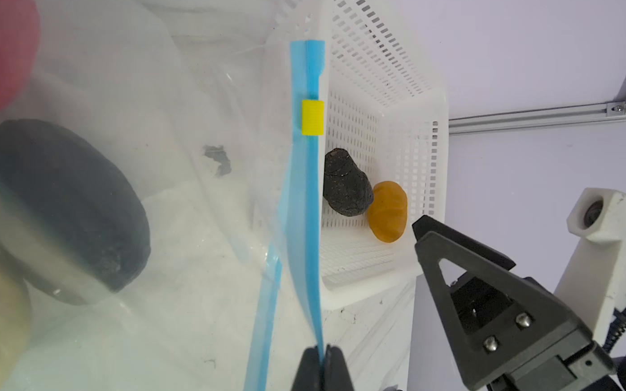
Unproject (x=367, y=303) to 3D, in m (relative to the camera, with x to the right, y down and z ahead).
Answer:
(0.092, 0.169, 0.502)

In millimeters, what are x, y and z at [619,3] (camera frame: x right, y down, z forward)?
(410, -240, 387)

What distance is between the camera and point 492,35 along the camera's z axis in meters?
0.474

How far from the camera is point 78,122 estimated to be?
0.190 m

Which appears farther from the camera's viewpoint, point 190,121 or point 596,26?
point 596,26

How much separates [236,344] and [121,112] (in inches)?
8.16

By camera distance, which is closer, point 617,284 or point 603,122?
point 617,284

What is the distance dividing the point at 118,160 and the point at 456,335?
236mm

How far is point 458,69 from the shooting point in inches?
22.32

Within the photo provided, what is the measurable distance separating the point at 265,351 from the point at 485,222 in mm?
600

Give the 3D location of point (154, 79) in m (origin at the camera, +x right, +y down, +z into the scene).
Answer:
(-0.114, -0.079, 0.224)

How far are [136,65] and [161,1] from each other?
0.170 feet

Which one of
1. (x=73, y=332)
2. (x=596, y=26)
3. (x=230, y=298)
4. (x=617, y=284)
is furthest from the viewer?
(x=596, y=26)

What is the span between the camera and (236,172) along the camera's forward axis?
0.927ft

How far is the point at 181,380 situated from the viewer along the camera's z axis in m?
0.245

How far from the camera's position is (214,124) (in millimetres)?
263

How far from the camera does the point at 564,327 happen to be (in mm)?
149

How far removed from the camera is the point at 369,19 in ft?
0.996

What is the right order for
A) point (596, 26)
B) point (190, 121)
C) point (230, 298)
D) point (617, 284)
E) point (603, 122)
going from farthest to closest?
point (603, 122) > point (596, 26) > point (230, 298) > point (190, 121) > point (617, 284)

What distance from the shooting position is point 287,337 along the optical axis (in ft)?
1.130

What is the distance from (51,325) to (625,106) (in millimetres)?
873

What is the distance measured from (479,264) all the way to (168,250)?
216 mm

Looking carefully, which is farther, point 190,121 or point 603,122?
point 603,122
